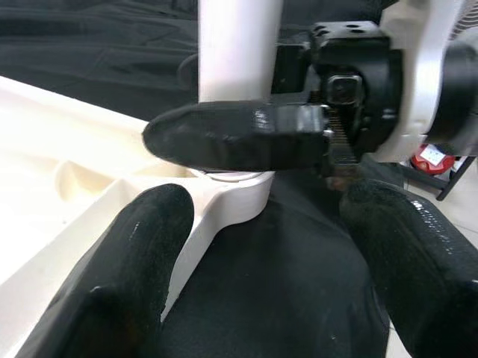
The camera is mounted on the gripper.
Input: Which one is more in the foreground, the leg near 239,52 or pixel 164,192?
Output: pixel 164,192
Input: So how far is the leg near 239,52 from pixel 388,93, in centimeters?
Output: 6.1
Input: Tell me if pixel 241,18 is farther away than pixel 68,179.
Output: nope
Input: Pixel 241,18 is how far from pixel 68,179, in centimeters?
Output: 14.2
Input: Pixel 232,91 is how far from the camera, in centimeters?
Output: 13.4
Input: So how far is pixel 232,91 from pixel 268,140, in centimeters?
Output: 4.7
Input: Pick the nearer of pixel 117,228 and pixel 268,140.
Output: pixel 117,228
